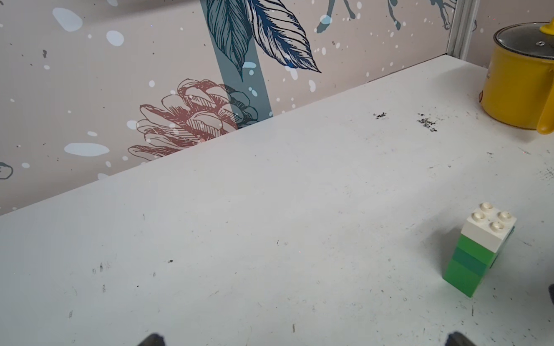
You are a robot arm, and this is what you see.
Question: Please report the distance between the lens and pixel (365, 226). A rough figure will do.
Answer: 38 cm

Question: Please report the distance between the lens and pixel (289, 82). A rough figure will do.
Answer: 66 cm

Question: Please report the distance between the lens and pixel (45, 159). A rough figure will do.
Answer: 55 cm

Question: Please report the distance between the lens and pixel (157, 94). A rough figure will do.
Answer: 57 cm

Question: Please report the distance between the lens and pixel (380, 120). A rough figure will do.
Answer: 57 cm

Question: Please report the distance between the lens and pixel (522, 214). A rough figure will do.
Answer: 34 cm

Question: How far is pixel (365, 294) from where the picture was taken? A rough figure will do.
Answer: 31 cm

